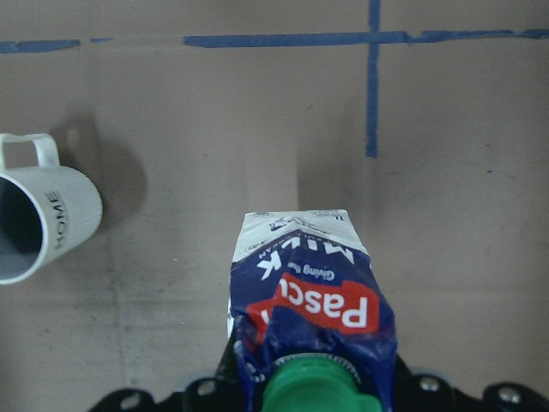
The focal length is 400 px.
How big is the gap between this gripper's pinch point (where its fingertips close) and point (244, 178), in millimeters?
233

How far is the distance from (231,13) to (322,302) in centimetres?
29.7

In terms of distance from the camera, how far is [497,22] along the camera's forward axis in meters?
0.347

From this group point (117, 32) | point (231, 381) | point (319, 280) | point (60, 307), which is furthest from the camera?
point (60, 307)

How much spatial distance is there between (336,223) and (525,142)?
0.257 meters

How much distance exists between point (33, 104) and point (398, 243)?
1.195 ft

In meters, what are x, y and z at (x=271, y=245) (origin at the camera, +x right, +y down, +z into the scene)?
(-0.002, 0.018, 0.180)

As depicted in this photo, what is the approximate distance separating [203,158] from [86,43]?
144 mm

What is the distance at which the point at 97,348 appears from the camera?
0.408 metres

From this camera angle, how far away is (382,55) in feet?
1.158

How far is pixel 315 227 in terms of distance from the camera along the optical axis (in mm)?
199

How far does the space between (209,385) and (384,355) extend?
2.16 inches

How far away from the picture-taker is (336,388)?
115 millimetres

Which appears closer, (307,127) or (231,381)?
(231,381)

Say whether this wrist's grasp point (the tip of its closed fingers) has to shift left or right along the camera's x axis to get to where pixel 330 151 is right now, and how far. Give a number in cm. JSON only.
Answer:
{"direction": "right", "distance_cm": 3.8}

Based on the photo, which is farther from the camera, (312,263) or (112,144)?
(112,144)

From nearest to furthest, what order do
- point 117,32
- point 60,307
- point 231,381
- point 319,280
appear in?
point 231,381 < point 319,280 < point 117,32 < point 60,307

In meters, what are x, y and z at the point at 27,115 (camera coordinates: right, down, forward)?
(-0.230, -0.084, 0.366)

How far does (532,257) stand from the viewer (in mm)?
384

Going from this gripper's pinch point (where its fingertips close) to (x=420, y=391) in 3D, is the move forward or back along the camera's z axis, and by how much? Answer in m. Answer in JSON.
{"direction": "back", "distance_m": 0.053}

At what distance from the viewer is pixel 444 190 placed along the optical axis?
1.224ft

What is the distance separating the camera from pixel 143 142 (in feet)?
1.213

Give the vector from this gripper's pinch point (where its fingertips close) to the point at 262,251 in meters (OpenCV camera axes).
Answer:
(-0.018, -0.038, 0.018)

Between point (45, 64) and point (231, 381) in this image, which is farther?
point (45, 64)

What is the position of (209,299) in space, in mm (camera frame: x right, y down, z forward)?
(-66, 93, 396)

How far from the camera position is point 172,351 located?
0.407 metres
